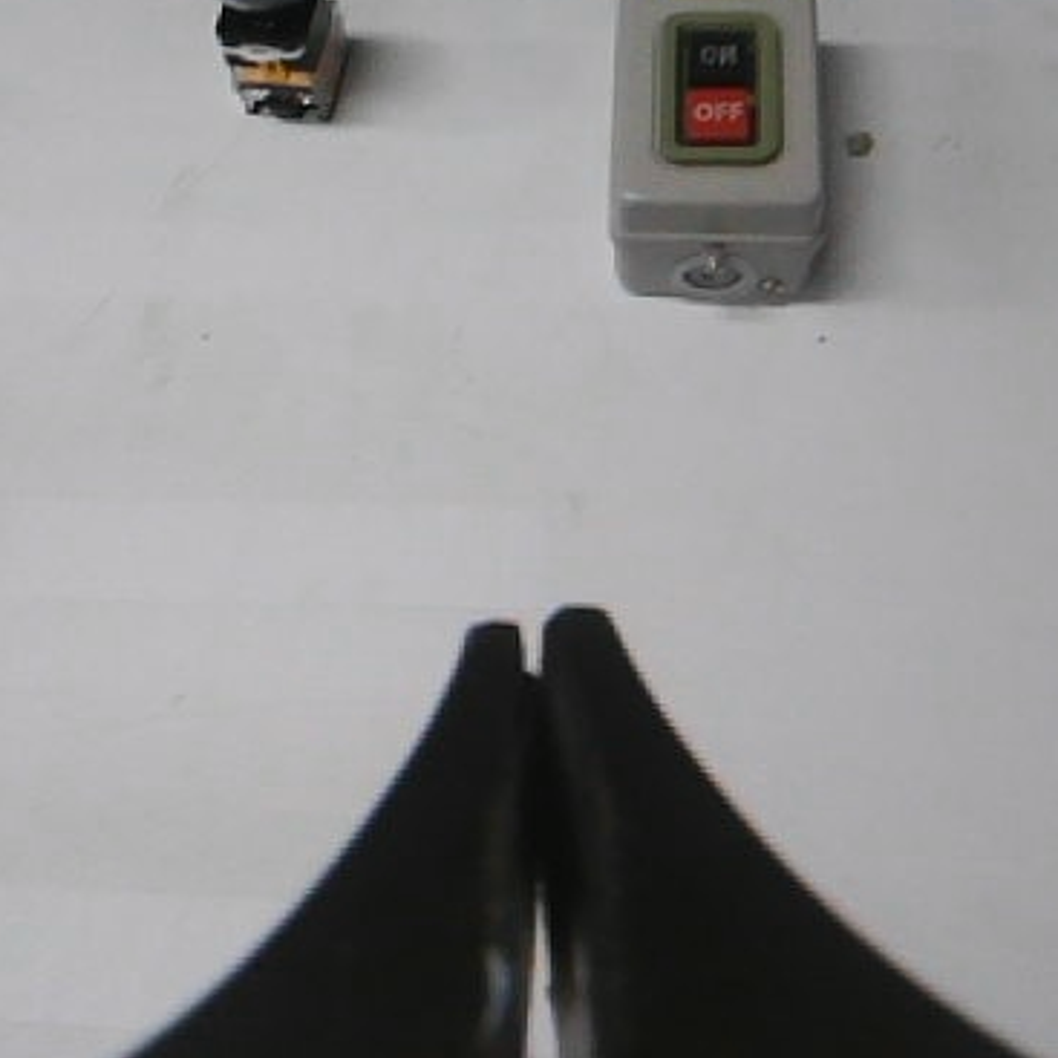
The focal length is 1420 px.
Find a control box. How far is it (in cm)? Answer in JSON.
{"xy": [719, 168], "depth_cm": 38.3}
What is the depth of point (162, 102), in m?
0.469
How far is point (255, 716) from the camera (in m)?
0.363
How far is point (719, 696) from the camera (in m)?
0.359
